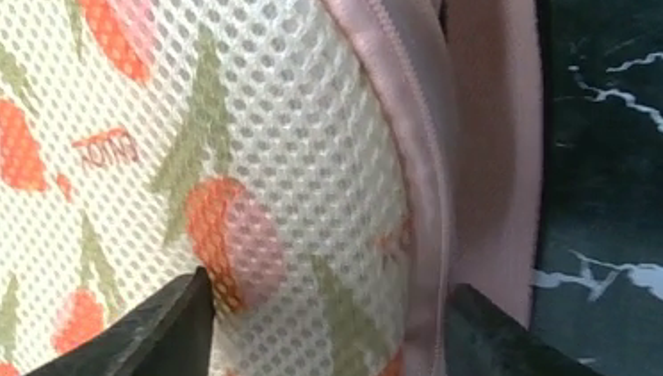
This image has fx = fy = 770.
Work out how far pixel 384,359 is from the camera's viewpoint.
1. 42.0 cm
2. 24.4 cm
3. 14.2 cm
3
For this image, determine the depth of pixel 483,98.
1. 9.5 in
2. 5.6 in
2
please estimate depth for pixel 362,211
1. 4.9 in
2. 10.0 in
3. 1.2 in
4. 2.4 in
1
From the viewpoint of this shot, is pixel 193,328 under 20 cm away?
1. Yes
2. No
1
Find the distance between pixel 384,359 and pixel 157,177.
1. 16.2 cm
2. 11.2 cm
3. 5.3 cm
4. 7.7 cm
3
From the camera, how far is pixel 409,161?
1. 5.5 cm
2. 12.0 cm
2
